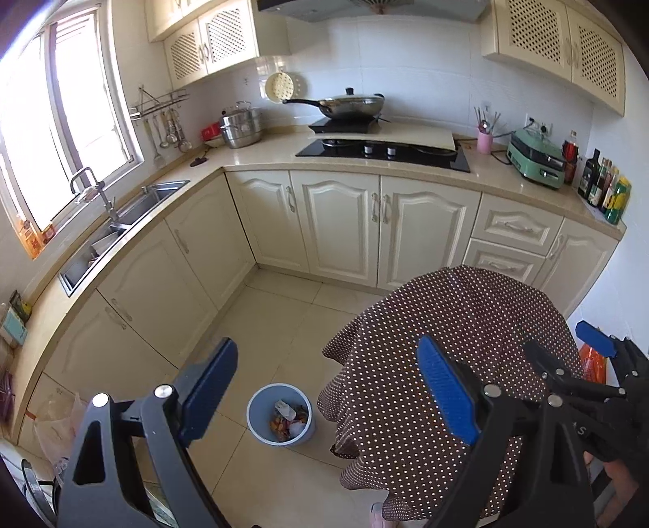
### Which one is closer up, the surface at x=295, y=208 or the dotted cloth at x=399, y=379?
Should be the dotted cloth at x=399, y=379.

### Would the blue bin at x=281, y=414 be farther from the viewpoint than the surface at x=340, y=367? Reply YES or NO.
NO

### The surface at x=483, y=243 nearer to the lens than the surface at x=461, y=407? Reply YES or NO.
NO

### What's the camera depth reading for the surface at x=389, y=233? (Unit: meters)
I'd say 1.065 metres.

